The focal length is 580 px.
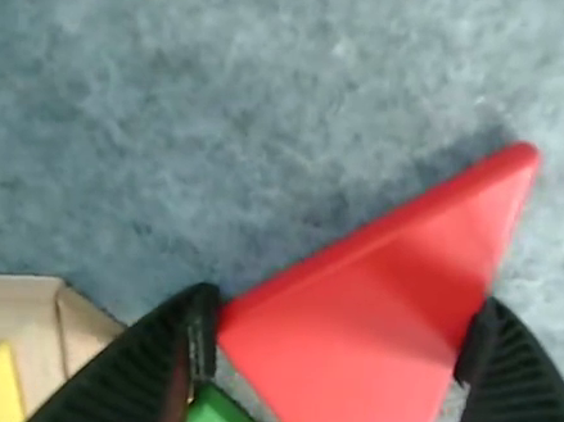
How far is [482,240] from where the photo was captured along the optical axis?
102 mm

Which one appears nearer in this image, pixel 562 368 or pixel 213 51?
pixel 213 51

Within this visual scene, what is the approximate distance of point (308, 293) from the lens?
0.11 metres

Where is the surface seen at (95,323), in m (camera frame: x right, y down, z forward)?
(-0.037, 0.022, 0.115)

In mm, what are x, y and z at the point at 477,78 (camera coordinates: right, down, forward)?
(34, -23, 100)

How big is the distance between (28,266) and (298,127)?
0.201ft

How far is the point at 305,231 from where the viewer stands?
112 millimetres

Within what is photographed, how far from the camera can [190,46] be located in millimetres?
98

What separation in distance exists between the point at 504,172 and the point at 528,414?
38 millimetres

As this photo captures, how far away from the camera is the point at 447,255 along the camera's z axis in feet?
0.34

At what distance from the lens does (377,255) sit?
10.3cm

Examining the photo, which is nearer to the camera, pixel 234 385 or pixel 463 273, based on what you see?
pixel 463 273

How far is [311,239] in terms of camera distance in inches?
4.43

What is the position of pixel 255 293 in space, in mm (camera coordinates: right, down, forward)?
(-5, 16, 113)

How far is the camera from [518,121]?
102mm

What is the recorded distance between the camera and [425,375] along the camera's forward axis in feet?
0.38

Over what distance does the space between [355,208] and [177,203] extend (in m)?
0.03

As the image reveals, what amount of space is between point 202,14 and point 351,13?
25 mm

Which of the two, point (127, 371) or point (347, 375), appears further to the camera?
point (347, 375)
